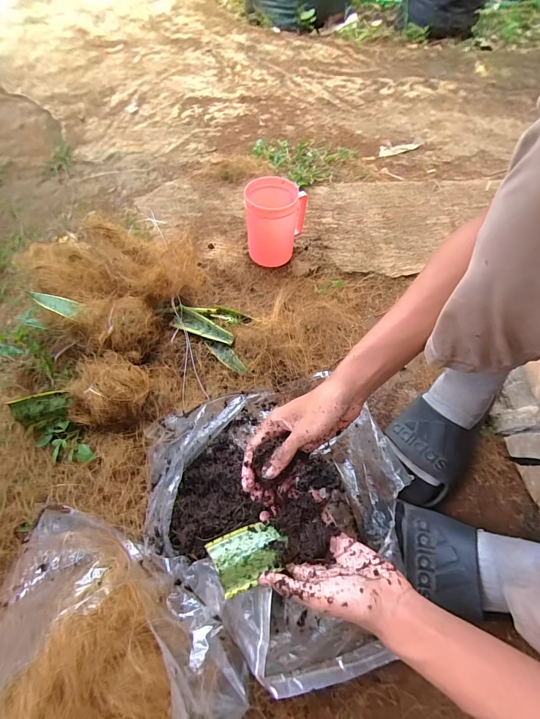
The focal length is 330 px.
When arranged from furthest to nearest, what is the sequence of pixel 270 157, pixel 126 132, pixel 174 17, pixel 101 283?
pixel 174 17 > pixel 126 132 > pixel 270 157 > pixel 101 283

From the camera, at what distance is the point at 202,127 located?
1.00 m

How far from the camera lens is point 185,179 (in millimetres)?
824

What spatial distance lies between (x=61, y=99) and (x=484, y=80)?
1434 mm

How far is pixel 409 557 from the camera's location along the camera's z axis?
401 millimetres

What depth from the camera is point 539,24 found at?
134.2 cm

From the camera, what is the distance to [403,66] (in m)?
1.17

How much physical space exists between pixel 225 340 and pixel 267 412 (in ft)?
0.48

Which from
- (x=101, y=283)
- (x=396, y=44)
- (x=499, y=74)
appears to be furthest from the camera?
(x=396, y=44)

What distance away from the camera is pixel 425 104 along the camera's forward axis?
104.8cm

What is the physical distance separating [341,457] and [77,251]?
0.62 meters

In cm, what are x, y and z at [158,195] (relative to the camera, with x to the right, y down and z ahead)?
(-26.5, -39.3, 79.7)

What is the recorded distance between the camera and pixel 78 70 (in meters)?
1.23

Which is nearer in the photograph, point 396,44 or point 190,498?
point 190,498

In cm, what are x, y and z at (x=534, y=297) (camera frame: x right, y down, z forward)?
(17.3, -4.1, 21.5)

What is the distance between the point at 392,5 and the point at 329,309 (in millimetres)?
1708

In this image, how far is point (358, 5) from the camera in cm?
146.8

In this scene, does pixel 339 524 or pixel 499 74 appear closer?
pixel 339 524

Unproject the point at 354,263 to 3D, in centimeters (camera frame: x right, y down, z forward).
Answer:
(17.6, -19.7, 68.2)

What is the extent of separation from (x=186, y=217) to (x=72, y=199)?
0.33 metres

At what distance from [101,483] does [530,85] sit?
169.4cm

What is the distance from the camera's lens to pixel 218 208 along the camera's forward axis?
0.76 metres
